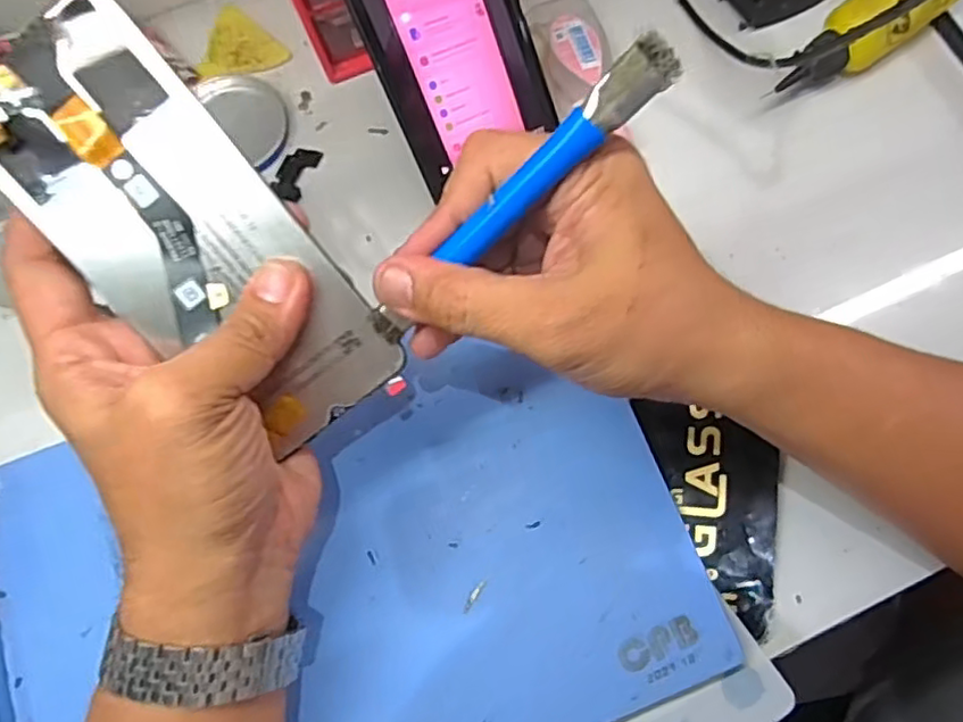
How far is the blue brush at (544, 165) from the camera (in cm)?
23.8
